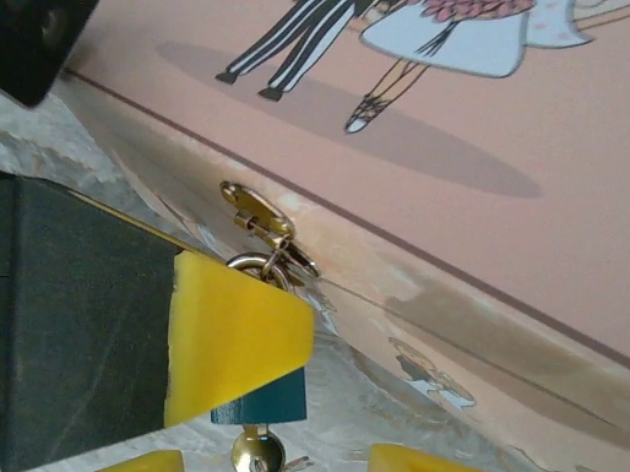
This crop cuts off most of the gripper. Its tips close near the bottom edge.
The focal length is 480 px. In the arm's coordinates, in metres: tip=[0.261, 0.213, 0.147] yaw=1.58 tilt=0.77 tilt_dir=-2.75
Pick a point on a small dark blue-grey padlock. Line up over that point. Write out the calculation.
Small dark blue-grey padlock: pixel (277, 397)
Spot straight below the gripper: (377, 439)
Error right in the picture ≈ -0.006 m
Error up in the picture ≈ 0.015 m
Picture right, in the arm's axes = (cos(yaw), sin(yaw)) = (cos(1.58), sin(1.58)) = (-0.009, 1.000)
Picture up, in the arm's axes = (-sin(yaw), cos(yaw)) = (-1.000, -0.009)
Move = error right · picture right + error up · picture up = -0.006 · (-0.009, 1.000) + 0.015 · (-1.000, -0.009) = (-0.015, -0.006) m
Goal = tip + move = (0.261, 0.213) + (-0.015, -0.006) = (0.246, 0.207) m
Length of the move = √((-0.015)² + (-0.006)²) = 0.016 m
Lined up before the move (within 0.02 m)? 0.016 < 0.02, so yes
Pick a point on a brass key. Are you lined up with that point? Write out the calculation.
Brass key: pixel (258, 452)
Spot straight below the gripper: (377, 439)
Error right in the picture ≈ -0.014 m
Error up in the picture ≈ 0.001 m
Picture right, in the arm's axes = (cos(yaw), sin(yaw)) = (cos(1.58), sin(1.58)) = (-0.009, 1.000)
Picture up, in the arm's axes = (-sin(yaw), cos(yaw)) = (-1.000, -0.009)
Move = error right · picture right + error up · picture up = -0.014 · (-0.009, 1.000) + 0.001 · (-1.000, -0.009) = (-0.001, -0.014) m
Goal = tip + move = (0.261, 0.213) + (-0.001, -0.014) = (0.260, 0.199) m
Length of the move = √((-0.001)² + (-0.014)²) = 0.014 m
Lined up (within 0.02 m)? 0.014 < 0.02, so yes
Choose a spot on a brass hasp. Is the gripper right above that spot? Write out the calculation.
Brass hasp: pixel (258, 216)
Spot straight below the gripper: (377, 439)
Error right in the picture ≈ -0.006 m
Error up in the picture ≈ 0.058 m
Picture right, in the arm's axes = (cos(yaw), sin(yaw)) = (cos(1.58), sin(1.58)) = (-0.009, 1.000)
Picture up, in the arm's axes = (-sin(yaw), cos(yaw)) = (-1.000, -0.009)
Move = error right · picture right + error up · picture up = -0.006 · (-0.009, 1.000) + 0.058 · (-1.000, -0.009) = (-0.058, -0.007) m
Goal = tip + move = (0.261, 0.213) + (-0.058, -0.007) = (0.203, 0.206) m
Length of the move = √((-0.058)² + (-0.007)²) = 0.058 m
Lined up (within 0.02 m)? 0.058 ≥ 0.02, so no
